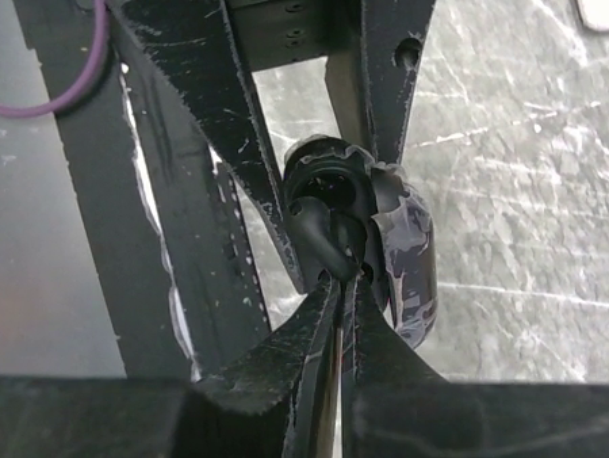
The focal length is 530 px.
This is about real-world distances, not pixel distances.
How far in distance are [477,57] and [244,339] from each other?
299 millimetres

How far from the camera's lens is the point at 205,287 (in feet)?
1.422

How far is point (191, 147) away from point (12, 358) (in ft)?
0.700

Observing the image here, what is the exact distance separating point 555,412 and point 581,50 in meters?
0.481

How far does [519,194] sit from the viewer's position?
17.04 inches

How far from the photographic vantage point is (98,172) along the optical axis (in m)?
0.427

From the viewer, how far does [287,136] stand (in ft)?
1.410

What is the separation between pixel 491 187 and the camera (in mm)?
432

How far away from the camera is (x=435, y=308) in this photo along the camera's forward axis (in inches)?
5.94

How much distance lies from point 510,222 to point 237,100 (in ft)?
1.177

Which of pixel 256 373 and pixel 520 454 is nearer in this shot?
pixel 520 454

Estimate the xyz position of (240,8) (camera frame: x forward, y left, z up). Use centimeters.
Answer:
(14.1, 1.7, 5.8)

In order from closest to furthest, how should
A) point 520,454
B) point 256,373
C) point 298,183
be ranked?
point 520,454 < point 256,373 < point 298,183

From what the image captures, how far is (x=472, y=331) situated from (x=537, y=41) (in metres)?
0.251

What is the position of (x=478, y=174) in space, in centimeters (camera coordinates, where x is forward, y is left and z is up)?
(43.2, -14.5, 4.6)

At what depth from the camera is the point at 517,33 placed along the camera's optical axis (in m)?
0.426

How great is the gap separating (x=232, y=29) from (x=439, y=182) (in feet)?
1.117

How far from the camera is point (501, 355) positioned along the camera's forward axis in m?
0.440

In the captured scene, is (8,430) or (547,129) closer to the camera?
(8,430)

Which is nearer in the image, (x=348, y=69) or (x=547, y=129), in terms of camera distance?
(x=348, y=69)

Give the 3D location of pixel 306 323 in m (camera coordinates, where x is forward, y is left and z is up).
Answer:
(0.105, -0.001, -0.018)

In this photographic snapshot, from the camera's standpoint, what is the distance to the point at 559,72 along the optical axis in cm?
42.7

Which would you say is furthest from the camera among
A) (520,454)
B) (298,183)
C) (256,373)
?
(298,183)
